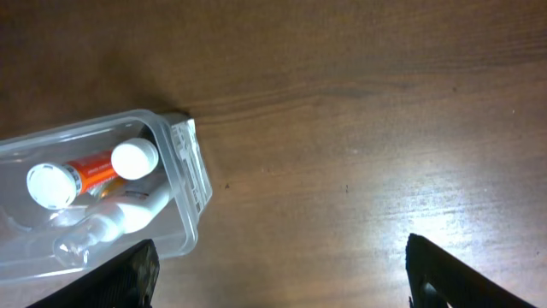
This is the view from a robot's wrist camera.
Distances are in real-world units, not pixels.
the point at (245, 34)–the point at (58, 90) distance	23.2 centimeters
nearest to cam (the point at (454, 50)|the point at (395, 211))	the point at (454, 50)
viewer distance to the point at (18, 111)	33.5 centimeters
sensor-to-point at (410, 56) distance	28.4 centimeters
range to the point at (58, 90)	32.4 centimeters
